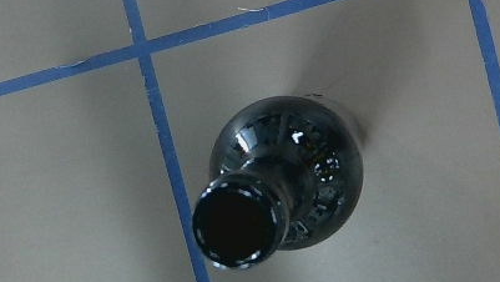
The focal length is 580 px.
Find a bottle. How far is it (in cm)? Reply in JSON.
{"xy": [272, 144], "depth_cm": 25.3}
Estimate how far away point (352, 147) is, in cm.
27.1
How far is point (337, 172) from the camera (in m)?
0.257
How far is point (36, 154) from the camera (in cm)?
44.1
